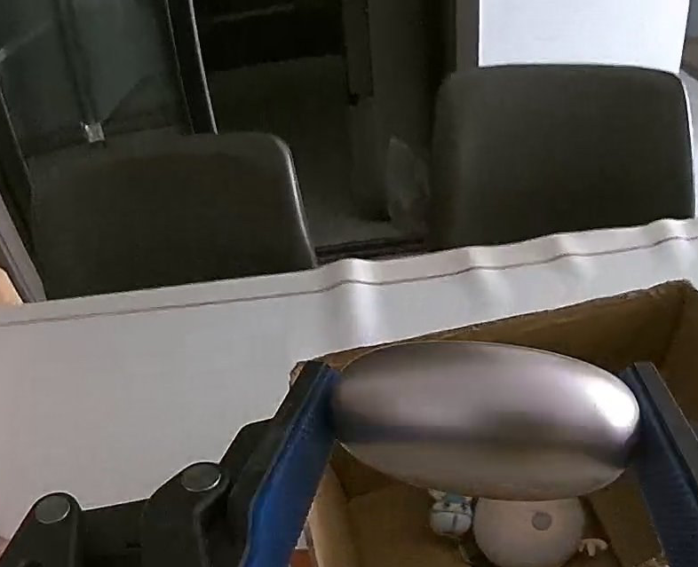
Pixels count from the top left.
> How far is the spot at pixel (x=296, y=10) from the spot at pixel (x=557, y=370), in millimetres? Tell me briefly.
3213mm or so.
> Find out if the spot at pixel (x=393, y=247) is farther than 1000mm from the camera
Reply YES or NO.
YES
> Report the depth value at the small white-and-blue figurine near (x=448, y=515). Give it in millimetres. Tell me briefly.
324mm, roughly.
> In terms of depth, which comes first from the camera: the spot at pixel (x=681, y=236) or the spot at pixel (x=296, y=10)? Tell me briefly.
That's the spot at pixel (x=681, y=236).
